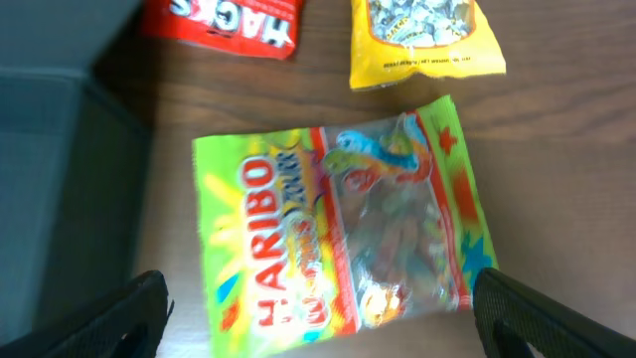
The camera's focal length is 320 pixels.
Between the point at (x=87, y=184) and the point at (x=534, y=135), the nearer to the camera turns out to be the point at (x=87, y=184).
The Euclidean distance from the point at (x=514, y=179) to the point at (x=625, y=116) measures 4.5 inches.
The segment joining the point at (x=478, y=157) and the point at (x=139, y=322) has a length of 9.4 inches.
